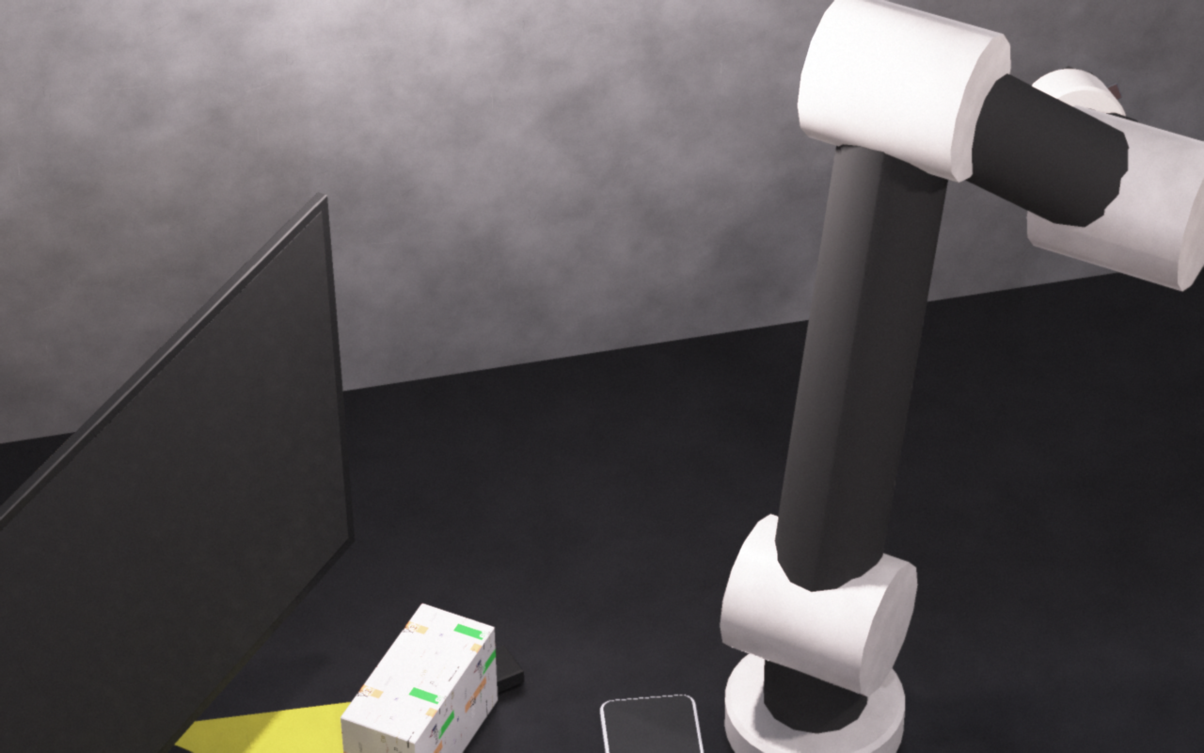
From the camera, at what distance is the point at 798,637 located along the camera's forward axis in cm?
249.6

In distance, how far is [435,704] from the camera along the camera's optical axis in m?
2.534

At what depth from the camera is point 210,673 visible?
247.0 centimetres

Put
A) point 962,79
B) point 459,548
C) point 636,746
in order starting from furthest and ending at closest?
1. point 459,548
2. point 636,746
3. point 962,79

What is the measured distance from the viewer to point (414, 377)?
2.935 m

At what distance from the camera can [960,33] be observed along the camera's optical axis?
230.4 centimetres

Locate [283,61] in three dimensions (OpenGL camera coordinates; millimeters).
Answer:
(-252, 249, -2692)

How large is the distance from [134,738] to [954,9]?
92.6cm

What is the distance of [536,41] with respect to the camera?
2734mm

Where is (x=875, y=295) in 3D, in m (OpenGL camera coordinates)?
(0.191, 0.057, -2.376)

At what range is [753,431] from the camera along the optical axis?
288.2cm

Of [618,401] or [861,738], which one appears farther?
[618,401]

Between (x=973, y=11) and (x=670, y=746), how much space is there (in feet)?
2.199

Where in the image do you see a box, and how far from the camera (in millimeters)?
(426, 689), 2545 millimeters

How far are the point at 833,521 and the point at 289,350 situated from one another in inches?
16.17

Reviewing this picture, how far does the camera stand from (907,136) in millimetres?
2302

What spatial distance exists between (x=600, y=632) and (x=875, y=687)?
0.876 feet

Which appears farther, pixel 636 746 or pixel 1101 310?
pixel 1101 310
